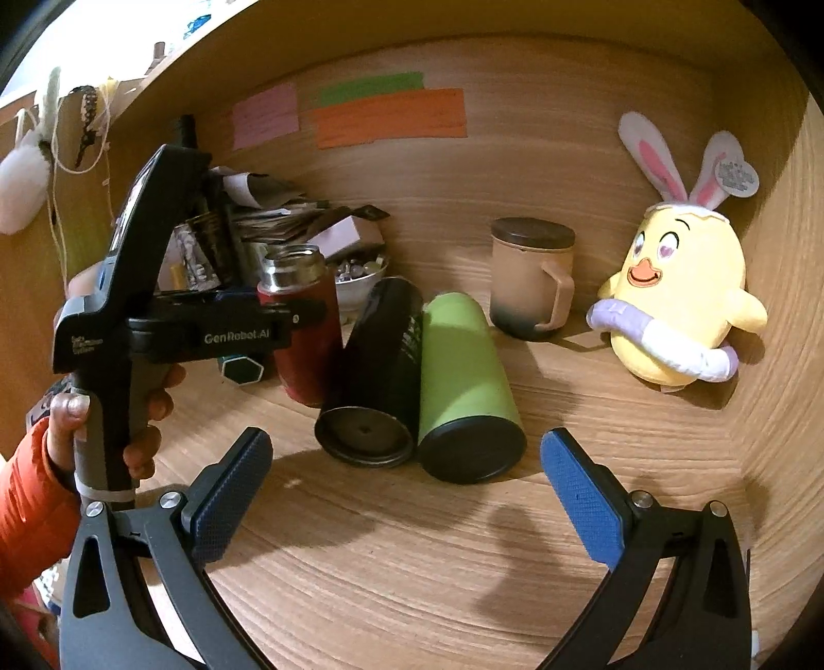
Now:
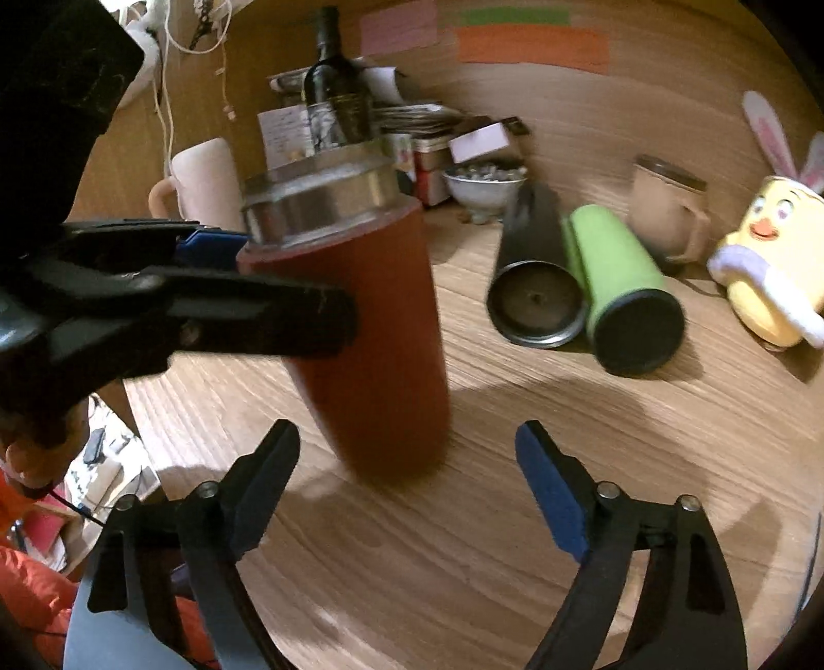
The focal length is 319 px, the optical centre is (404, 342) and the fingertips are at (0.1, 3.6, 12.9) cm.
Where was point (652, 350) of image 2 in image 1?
[488, 463]
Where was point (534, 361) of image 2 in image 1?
[367, 482]
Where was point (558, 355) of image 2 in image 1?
[393, 474]
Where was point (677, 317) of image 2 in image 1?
[511, 434]
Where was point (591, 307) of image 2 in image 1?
[419, 433]
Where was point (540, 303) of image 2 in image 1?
[369, 432]
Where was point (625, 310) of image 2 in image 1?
[442, 439]
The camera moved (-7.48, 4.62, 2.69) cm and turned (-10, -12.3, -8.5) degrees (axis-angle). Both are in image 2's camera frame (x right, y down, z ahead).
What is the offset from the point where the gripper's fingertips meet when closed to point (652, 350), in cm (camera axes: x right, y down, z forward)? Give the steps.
In image 1: (488, 463)
Lens distortion: too large to triangulate
Estimated depth ≈ 15.3 cm
Right of the camera ≈ 15.3 cm
Down from the camera ≈ 0.5 cm
From the fingertips = (right, down, depth) - fingertips = (15.3, 0.5, 15.3) - (0.1, 3.6, 12.9) = (15.2, -3.1, 2.4) cm
Between the fingers? no
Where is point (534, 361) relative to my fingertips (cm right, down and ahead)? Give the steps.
In image 1: (367, 482)
Lens distortion: too large to triangulate
Estimated depth ≈ 19.2 cm
Right of the camera ≈ 8.3 cm
Down from the camera ≈ 1.2 cm
From the fingertips = (right, down, depth) - fingertips = (8.3, 1.2, 19.2) - (0.1, 3.6, 12.9) = (8.2, -2.4, 6.3) cm
Between the fingers? no
